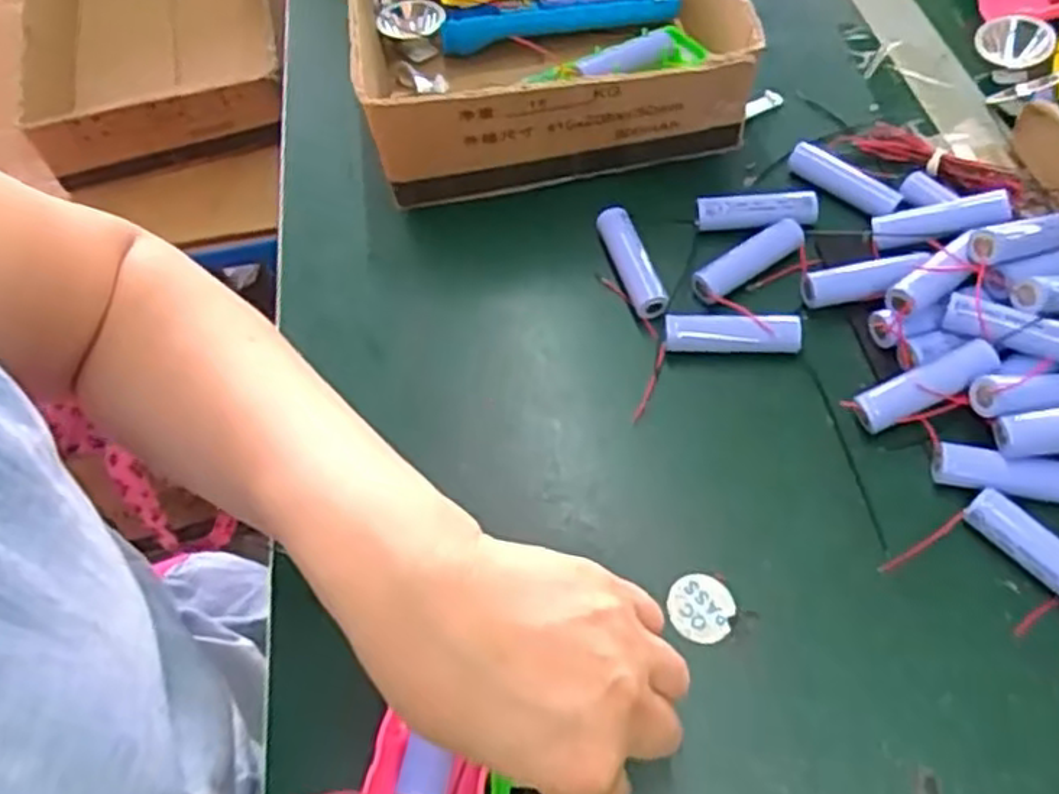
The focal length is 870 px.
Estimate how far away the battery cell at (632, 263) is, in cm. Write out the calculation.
Edges: (605, 209), (657, 318)
Real size ≈ 6.4 cm
Apparent size = √((657 - 605)² + (318 - 209)²) = 121 px
Distance from the camera = focal length × real size / apparent size = 870 × 6.4 / 121 = 46.0 cm
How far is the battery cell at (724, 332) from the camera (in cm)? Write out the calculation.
Edges: (664, 333), (802, 335)
Real size ≈ 6.9 cm
Apparent size = √((802 - 664)² + (335 - 333)²) = 138 px
Distance from the camera = focal length × real size / apparent size = 870 × 6.9 / 138 = 43.5 cm
